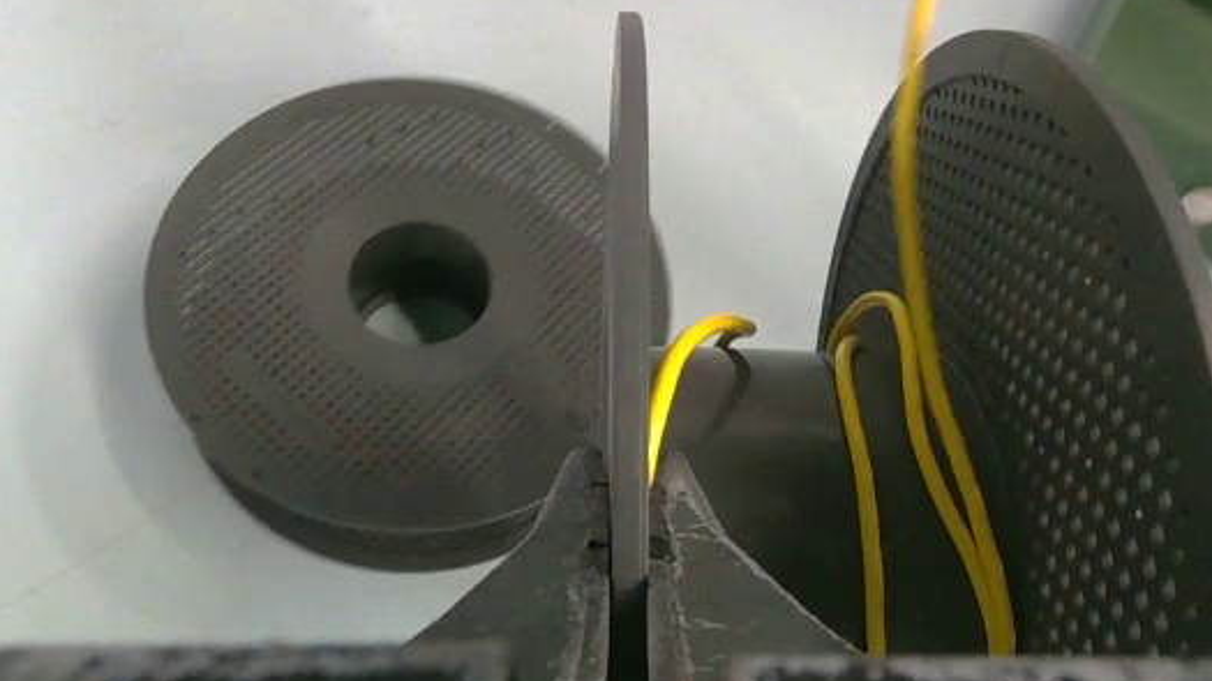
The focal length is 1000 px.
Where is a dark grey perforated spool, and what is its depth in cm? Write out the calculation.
Location: (398, 183)
Edges: (371, 561), (377, 81)
Apparent size = √((377 − 371)² + (561 − 81)²) = 480 px
Real size ≈ 19.9 cm
Distance from the camera = focal length × real size ÷ apparent size = 1000 × 19.9 ÷ 480 = 41.5 cm
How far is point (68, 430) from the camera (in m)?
0.40
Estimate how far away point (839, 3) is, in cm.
59.6
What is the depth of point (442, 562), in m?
0.41
